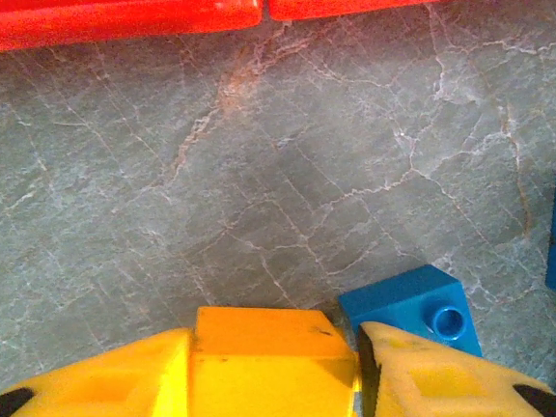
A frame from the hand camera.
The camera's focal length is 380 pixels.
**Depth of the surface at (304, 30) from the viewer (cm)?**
11.3 centimeters

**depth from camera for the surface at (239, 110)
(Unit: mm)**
114 millimeters

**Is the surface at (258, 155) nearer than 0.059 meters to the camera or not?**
no

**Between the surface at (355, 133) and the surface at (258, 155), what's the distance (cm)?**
3.1 centimeters

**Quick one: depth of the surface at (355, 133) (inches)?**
4.6 inches

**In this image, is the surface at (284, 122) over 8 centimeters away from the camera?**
yes

